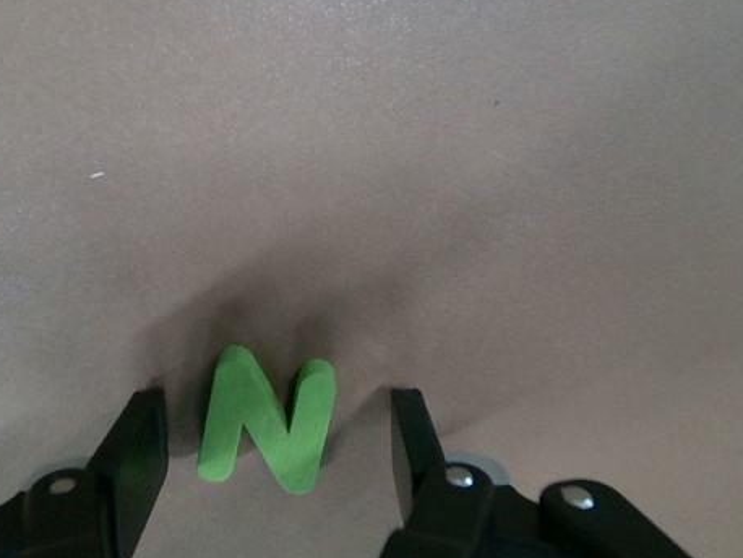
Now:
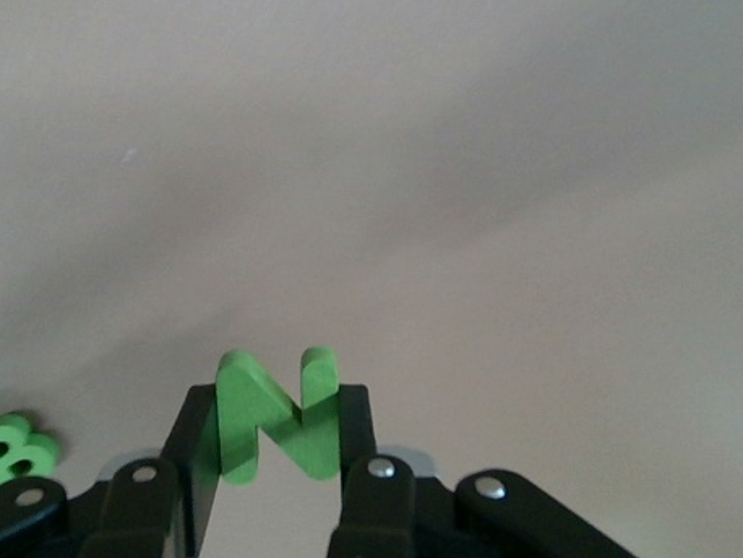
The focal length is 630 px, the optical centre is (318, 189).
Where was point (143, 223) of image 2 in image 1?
[124, 290]
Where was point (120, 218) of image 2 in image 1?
[89, 284]
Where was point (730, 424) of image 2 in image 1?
out of view
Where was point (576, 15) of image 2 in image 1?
out of view
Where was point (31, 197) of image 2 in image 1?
out of view
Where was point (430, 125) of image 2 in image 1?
[564, 112]
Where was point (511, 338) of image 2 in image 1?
[720, 451]
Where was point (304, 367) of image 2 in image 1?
moved
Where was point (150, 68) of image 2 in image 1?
[121, 49]
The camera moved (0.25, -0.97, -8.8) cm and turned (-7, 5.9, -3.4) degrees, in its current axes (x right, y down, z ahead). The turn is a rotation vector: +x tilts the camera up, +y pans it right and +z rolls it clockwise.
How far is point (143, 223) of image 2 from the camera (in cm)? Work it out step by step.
In image 1: (124, 290)
Lens distortion: small
Corrected for the turn = (124, 290) rotated by (7, -5.9, 3.4) degrees = (49, 201)
Disparity in x = 49 - 143 = -94 px
Pixels from centre = 49 - 318 = -269 px
Depth = (focal length * move right - pixels from centre * move ahead) / disparity = (630 * 0.25 - (-269) * (-8.8)) / (-94) = (157.5 - 2367.2) / (-94) = -2209.7 / (-94) = 23.5 cm
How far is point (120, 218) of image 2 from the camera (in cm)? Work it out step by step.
In image 1: (89, 284)
Lens distortion: small
Corrected for the turn = (89, 284) rotated by (7, -5.9, 3.4) degrees = (12, 193)
Disparity in x = 12 - 120 = -108 px
Pixels from centre = 12 - 318 = -306 px
Depth = (focal length * move right - pixels from centre * move ahead) / disparity = (630 * 0.25 - (-306) * (-8.8)) / (-108) = (157.5 - 2692.8) / (-108) = -2535.3 / (-108) = 23.5 cm
